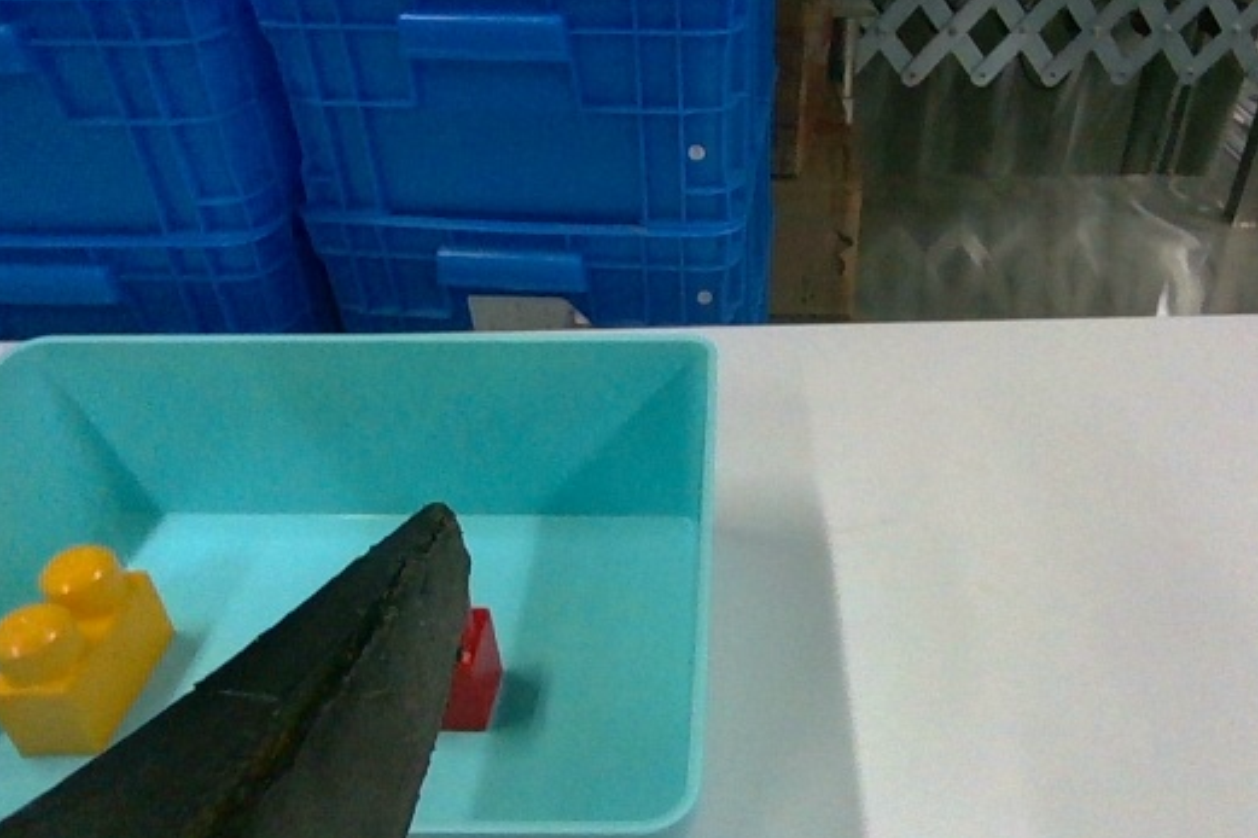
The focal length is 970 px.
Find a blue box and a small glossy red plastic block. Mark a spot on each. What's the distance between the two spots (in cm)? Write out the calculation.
Blue box: pixel (587, 793), depth ≈ 34.8 cm
Small glossy red plastic block: pixel (479, 667), depth ≈ 35.8 cm
Difference across the image ≈ 5.9 cm
Depth difference = 35.8 - 34.8 = 1.0 cm
Straight-line distance = sqrt(difference across the image^2 + depth difference^2) = sqrt(5.9^2 + 1.0^2) = 6.0 cm
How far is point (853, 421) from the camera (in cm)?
54.8
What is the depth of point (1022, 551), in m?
0.460
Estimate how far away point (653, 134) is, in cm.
62.1
